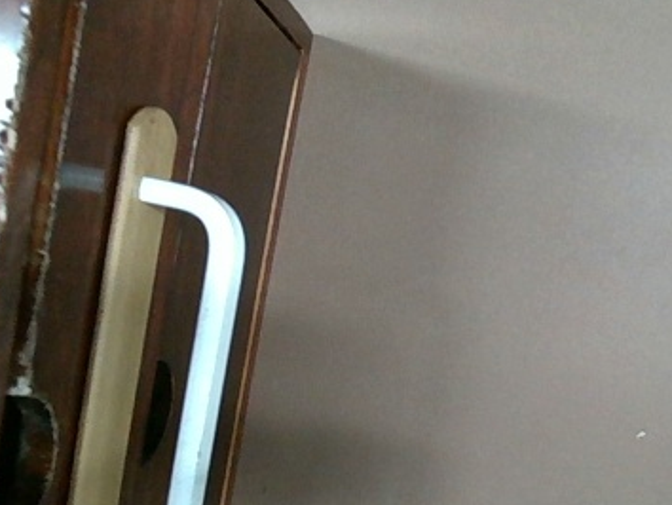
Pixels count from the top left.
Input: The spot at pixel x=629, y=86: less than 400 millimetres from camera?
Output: Yes
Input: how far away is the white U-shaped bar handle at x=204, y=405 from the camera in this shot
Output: 22.5 centimetres
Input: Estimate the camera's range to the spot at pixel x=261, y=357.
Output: 38.2 centimetres
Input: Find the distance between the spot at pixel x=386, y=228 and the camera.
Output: 37.0 centimetres
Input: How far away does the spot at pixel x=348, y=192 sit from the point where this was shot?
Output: 37.5 centimetres
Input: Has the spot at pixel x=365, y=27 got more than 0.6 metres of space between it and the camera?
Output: No
